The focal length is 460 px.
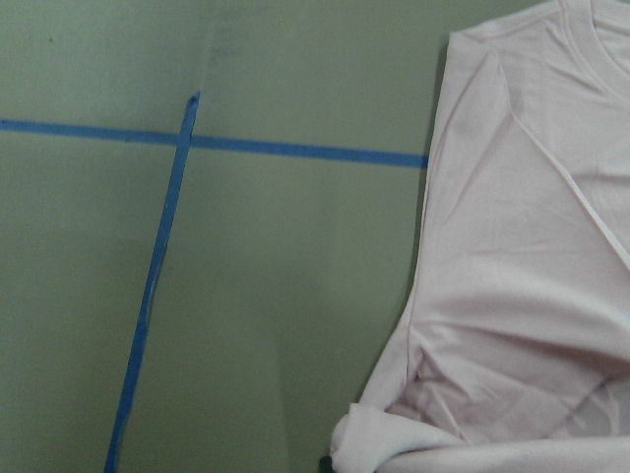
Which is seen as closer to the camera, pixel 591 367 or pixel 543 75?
pixel 591 367

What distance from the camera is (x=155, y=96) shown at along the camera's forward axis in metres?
0.375

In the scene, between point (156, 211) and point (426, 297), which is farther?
point (156, 211)

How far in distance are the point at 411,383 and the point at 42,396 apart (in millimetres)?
263

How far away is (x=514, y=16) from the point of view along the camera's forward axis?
34.7 cm

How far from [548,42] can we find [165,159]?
0.303 metres

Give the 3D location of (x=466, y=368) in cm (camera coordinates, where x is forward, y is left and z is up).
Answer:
(29.5, -9.7, -8.3)

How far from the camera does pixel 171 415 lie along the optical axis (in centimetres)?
31.4

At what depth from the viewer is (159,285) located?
0.337m

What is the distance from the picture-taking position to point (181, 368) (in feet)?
1.053

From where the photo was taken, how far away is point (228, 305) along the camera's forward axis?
327mm

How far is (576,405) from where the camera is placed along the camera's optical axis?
281mm

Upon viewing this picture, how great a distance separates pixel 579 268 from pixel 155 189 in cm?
30.7

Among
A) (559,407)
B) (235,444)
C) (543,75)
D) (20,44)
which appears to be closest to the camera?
(559,407)

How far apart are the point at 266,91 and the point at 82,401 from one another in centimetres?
26.7

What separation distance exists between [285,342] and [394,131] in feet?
0.564

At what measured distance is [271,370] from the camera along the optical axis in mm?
312

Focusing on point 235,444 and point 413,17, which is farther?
point 413,17

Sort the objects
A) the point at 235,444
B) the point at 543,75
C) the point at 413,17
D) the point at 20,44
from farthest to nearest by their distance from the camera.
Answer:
the point at 20,44, the point at 413,17, the point at 543,75, the point at 235,444

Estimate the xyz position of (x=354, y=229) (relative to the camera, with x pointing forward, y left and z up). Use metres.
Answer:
(0.327, -0.028, 0.007)

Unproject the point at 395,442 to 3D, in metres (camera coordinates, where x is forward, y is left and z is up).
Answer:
(0.288, -0.050, -0.128)

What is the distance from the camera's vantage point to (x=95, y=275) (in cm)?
34.6

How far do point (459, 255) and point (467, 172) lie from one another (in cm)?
5.9
